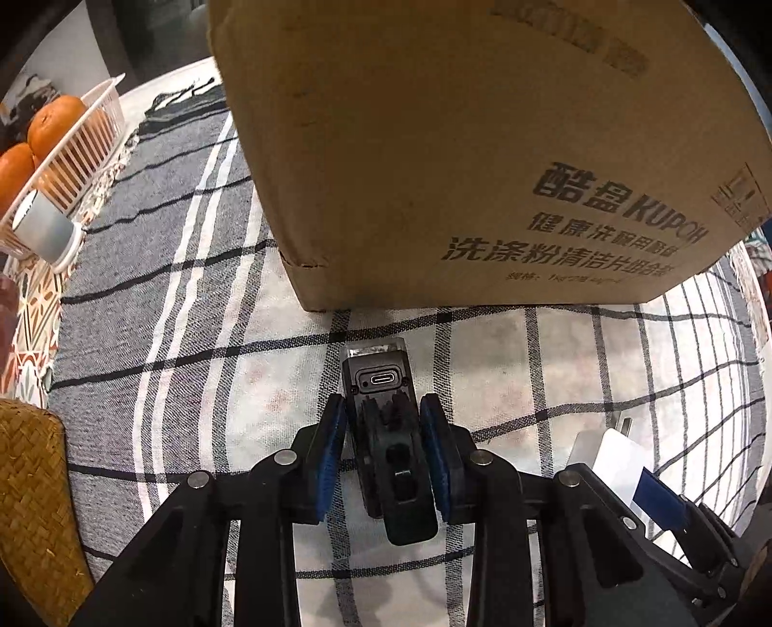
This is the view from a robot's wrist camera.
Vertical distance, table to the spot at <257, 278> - 0 mm.
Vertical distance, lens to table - 131 mm.
